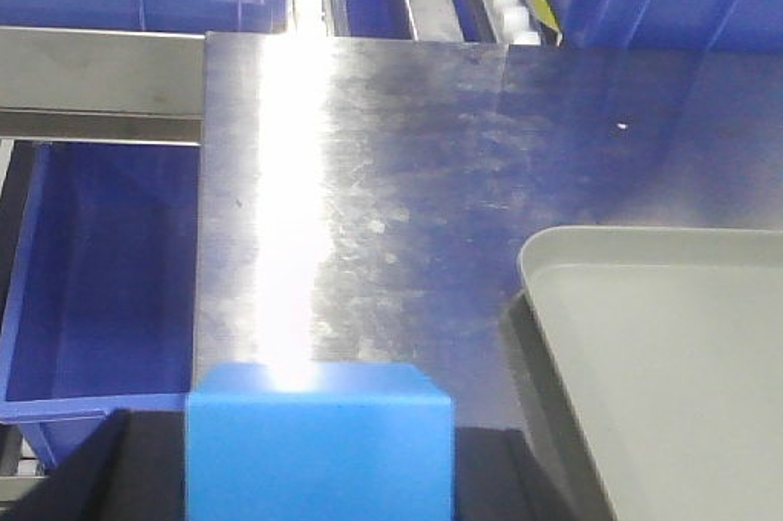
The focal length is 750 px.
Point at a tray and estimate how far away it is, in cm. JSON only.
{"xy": [673, 327], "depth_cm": 33.9}
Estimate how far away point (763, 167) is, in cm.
45.0
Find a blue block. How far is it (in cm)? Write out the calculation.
Location: (322, 468)
Edges: (189, 511), (451, 511)
Size in the image = 451 - 189 = 262 px
Real size ≈ 3.3 cm
Distance from the camera = focal length * real size / size in the image = 750 * 3.3 / 262 = 9.4 cm
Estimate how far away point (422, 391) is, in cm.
9.6
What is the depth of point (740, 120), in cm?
48.7
